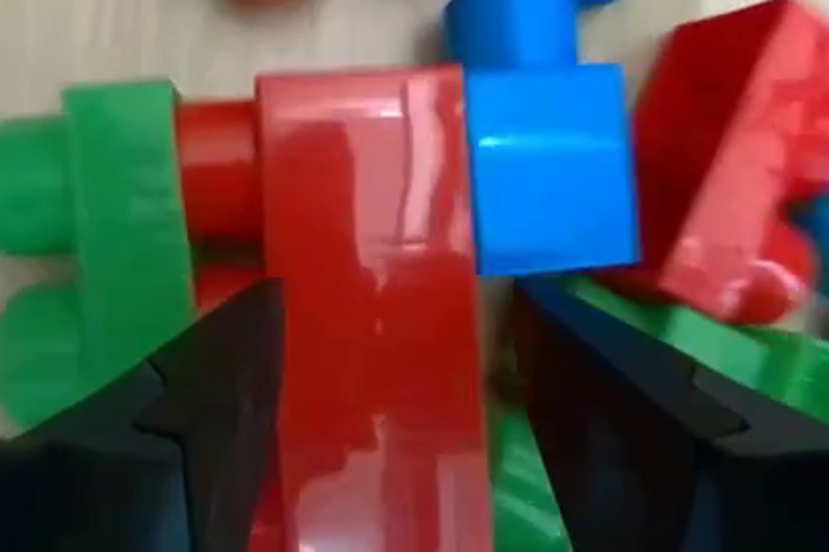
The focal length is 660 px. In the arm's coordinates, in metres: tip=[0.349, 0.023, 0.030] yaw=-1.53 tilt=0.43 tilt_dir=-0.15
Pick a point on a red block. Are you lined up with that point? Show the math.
Red block: pixel (361, 259)
Going straight down, the gripper lands at: (394, 297)
Error right in the image ~ -0.006 m
Error up in the image ~ 0.007 m
Image right, in the arm's axes = (cos(yaw), sin(yaw)) = (cos(-1.53), sin(-1.53)) = (0.041, -0.999)
Image up, in the arm's axes = (-sin(yaw), cos(yaw)) = (0.999, 0.041)
Move = error right * image right + error up * image up = -0.006 * (0.041, -0.999) + 0.007 * (0.999, 0.041) = (0.007, 0.006) m
Goal = tip + move = (0.349, 0.023) + (0.007, 0.006) = (0.356, 0.029) m
Length of the move = sqrt(0.007**2 + 0.006**2) = 0.009 m
Lined up (within 0.02 m)? 0.009 < 0.02, so yes
